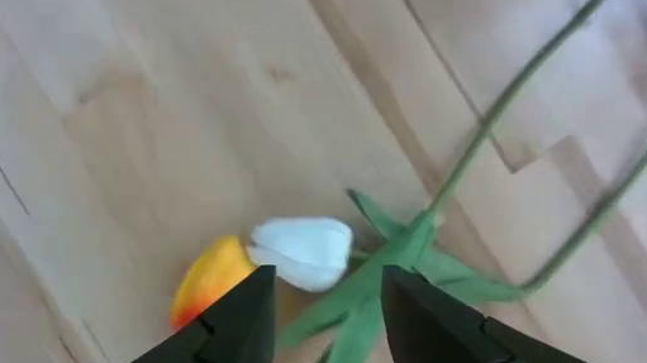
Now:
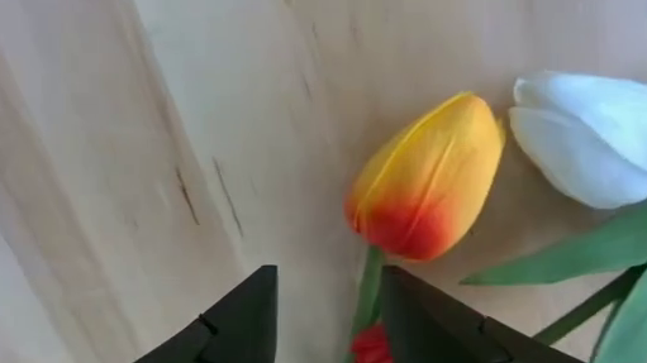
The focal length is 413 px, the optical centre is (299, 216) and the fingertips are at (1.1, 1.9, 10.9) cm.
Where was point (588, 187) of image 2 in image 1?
[303, 282]
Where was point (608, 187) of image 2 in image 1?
[311, 280]
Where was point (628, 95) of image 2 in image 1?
[302, 228]
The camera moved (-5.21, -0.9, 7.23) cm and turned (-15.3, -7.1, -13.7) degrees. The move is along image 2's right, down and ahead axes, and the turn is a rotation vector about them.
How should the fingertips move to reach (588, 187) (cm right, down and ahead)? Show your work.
In image 1: (303, 282)
Lens distortion: small
Corrected for the turn = (303, 282) rotated by (15.3, 7.1, 13.7) degrees = (352, 177)
Shift in x = 352 - 588 = -236 px
Pixels from centre = 352 - 299 = 53 px
Depth = (focal length * move right - pixels from centre * move ahead) / shift = (413 * (-5.21) - 53 * 7.23) / (-236) = (-2151.73 - 383.19) / (-236) = -2534.92 / (-236) = 10.7 cm
Right of the camera = (x - centre x) * depth / focal length = (588 - 299) * 10.7 / 413 = 7.5 cm
Down from the camera = (y - centre y) * depth / focal length = (187 - 216) * 10.7 / 413 = -0.8 cm
From the fingertips = (right, down, depth) - fingertips = (7.5, -0.8, 10.7) - (1.1, 1.9, 10.9) = (6.4, -2.7, -0.2) cm
Would the fingertips close on that exact spot? no
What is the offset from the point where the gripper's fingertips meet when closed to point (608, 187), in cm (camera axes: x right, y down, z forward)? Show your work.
In image 1: (311, 280)
Lens distortion: small
Corrected for the turn = (311, 280) rotated by (15.3, 7.1, 13.7) degrees = (360, 177)
Shift in x = 360 - 608 = -248 px
Pixels from centre = 360 - 299 = 61 px
Depth = (focal length * move right - pixels from centre * move ahead) / shift = (413 * (-5.21) - 61 * 7.23) / (-248) = (-2151.73 - 441.03) / (-248) = -2592.76 / (-248) = 10.5 cm
Right of the camera = (x - centre x) * depth / focal length = (608 - 299) * 10.5 / 413 = 7.9 cm
Down from the camera = (y - centre y) * depth / focal length = (187 - 216) * 10.5 / 413 = -0.7 cm
From the fingertips = (right, down, depth) - fingertips = (7.9, -0.7, 10.5) - (1.1, 1.9, 10.9) = (6.8, -2.6, -0.4) cm
Would the fingertips close on that exact spot? no
